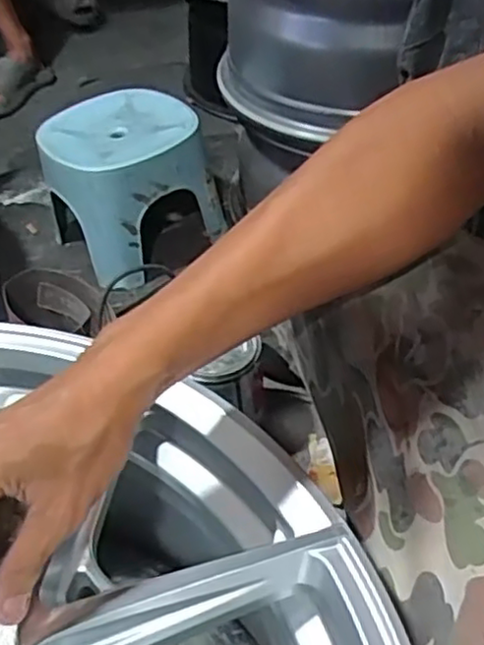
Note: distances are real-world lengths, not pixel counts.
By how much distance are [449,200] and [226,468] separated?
8.02 inches

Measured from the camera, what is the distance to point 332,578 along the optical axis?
346mm

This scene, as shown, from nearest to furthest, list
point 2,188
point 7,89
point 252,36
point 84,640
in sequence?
point 84,640
point 252,36
point 2,188
point 7,89

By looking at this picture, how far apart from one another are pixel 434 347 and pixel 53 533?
0.755ft

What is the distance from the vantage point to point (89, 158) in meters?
0.986

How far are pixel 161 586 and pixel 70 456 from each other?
8.6 cm

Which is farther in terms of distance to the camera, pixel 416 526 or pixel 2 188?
pixel 2 188

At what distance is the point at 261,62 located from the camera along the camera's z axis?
962 mm

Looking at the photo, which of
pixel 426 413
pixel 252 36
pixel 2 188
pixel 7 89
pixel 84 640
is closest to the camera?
pixel 84 640

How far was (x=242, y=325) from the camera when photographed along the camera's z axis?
36.0cm

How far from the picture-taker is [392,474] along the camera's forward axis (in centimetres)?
38.1

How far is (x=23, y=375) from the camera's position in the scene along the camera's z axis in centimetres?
47.9

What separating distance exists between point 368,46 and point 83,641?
714 millimetres

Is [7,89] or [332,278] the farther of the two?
[7,89]

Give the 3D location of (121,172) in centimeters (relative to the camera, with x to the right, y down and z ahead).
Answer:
(-16.8, -20.8, 94.5)

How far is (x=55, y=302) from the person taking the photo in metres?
0.832

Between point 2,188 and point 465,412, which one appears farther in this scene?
point 2,188

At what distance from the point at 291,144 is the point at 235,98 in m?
0.111

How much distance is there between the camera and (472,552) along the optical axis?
14.34 inches

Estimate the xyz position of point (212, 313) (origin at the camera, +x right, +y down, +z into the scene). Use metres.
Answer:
(-0.015, -0.005, 0.345)

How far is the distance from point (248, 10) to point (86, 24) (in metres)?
1.103

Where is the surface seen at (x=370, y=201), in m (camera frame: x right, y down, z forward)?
(0.066, -0.062, 0.349)

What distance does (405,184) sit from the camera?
34.7 centimetres
